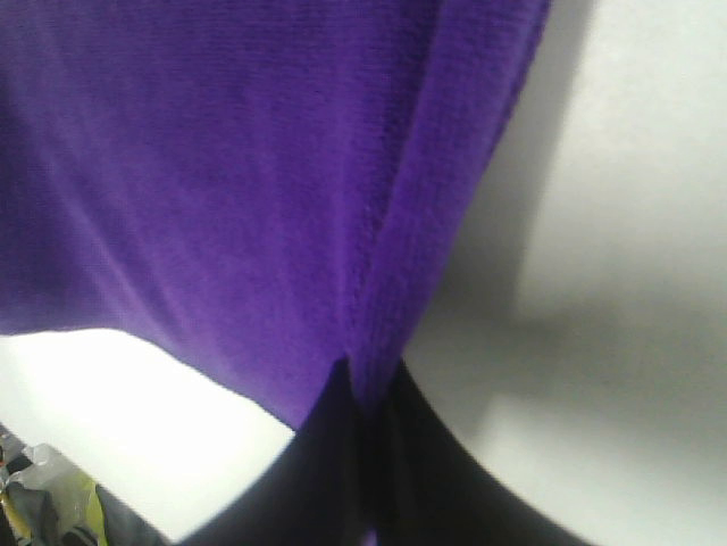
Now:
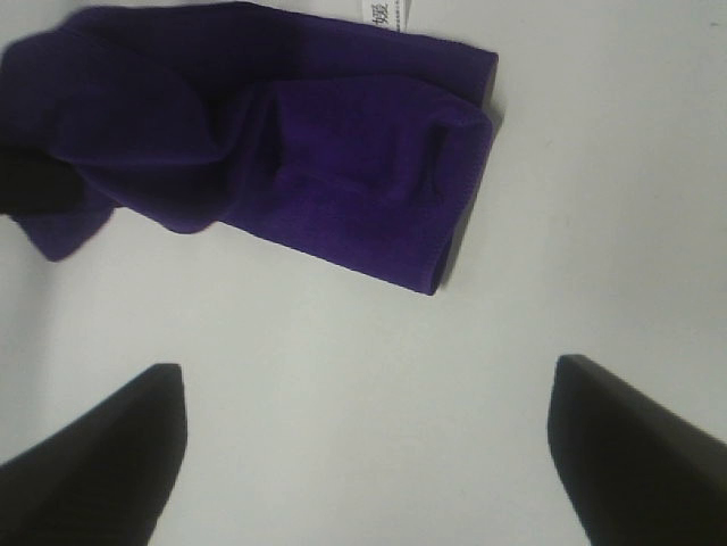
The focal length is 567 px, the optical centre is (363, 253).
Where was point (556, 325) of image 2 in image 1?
out of view
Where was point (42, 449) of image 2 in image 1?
on the gripper
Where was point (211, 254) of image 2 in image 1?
out of view
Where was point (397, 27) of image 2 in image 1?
out of view
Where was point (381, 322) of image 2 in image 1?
out of view
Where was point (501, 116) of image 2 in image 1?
out of view
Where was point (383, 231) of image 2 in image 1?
out of view
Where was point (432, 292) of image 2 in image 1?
out of view
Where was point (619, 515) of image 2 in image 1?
on the gripper
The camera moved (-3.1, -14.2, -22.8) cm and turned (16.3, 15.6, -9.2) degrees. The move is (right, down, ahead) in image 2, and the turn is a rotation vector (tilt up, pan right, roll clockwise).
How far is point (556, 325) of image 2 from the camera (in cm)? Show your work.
In image 1: out of view, so can't triangulate
Depth by eye ~ 28.5 cm
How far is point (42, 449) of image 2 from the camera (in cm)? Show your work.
In image 1: it moves with the camera, so can't triangulate
Depth by eye ~ 8.4 cm
